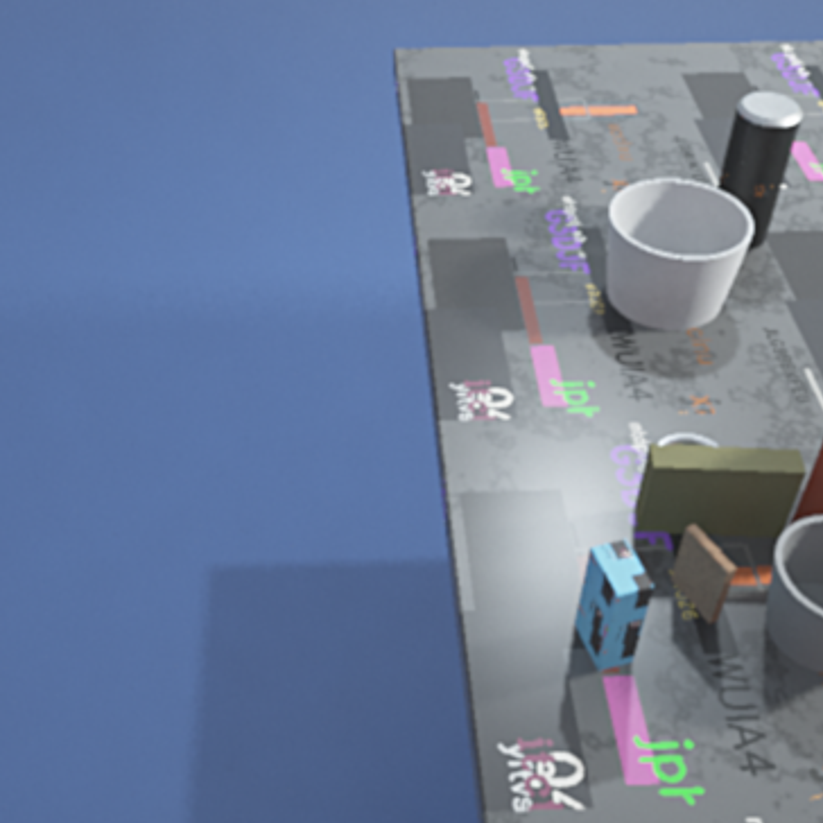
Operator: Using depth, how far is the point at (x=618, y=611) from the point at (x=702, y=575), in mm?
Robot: 87 mm.
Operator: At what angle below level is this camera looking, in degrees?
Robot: 44 degrees.
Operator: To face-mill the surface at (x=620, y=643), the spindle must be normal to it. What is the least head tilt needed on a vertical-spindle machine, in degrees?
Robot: 90 degrees.
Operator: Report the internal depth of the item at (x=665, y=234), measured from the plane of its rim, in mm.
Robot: 76 mm.
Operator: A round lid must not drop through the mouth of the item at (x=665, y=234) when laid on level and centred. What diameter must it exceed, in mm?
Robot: 109 mm.
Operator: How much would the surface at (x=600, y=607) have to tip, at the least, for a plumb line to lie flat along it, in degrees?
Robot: 0 degrees.
